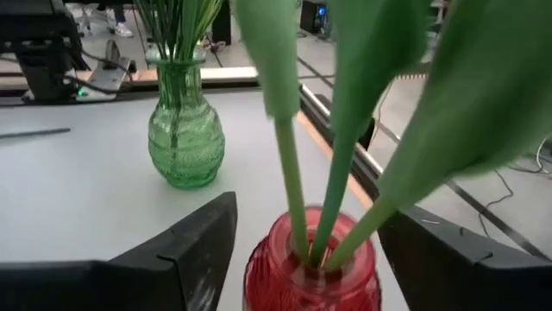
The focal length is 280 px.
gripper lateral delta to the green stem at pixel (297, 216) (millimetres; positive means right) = -5
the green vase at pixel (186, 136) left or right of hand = left
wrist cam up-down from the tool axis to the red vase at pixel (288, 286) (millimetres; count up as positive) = -14
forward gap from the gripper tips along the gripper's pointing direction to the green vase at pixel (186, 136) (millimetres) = 154
